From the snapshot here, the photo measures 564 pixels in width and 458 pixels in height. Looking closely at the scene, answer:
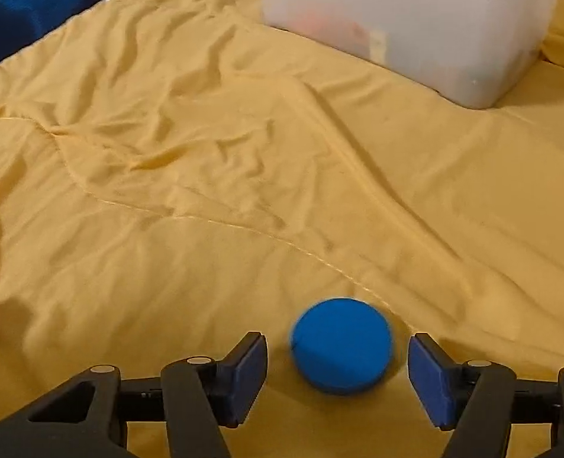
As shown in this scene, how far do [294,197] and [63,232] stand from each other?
12.8 cm

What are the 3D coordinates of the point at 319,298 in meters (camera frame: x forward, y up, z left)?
(0.189, -0.030, -0.016)

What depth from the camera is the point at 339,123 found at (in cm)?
27.4

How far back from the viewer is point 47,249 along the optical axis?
0.703ft

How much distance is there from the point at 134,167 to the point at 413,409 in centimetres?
20.2

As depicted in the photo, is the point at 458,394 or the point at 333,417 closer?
the point at 458,394

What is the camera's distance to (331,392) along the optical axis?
15.8 cm

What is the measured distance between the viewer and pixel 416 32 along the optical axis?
0.958ft

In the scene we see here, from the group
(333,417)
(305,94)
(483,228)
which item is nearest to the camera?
(333,417)

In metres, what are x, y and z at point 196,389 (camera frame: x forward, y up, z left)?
(0.085, -0.032, 0.018)

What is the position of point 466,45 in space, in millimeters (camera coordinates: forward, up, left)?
(269, 130, -125)

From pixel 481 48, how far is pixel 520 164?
8.7 cm

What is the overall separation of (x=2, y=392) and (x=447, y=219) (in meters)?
0.23

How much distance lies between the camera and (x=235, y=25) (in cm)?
39.0

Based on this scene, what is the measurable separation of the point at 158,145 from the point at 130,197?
0.05 m

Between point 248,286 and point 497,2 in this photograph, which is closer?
point 248,286

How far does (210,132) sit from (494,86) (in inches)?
8.04

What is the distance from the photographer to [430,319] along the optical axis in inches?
6.97

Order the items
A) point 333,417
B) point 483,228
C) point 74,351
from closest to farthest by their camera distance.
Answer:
point 333,417 < point 74,351 < point 483,228

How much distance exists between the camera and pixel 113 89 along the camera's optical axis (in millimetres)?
322

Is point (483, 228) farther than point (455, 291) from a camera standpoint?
Yes

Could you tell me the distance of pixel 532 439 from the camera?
131 mm

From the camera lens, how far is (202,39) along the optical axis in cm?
36.9
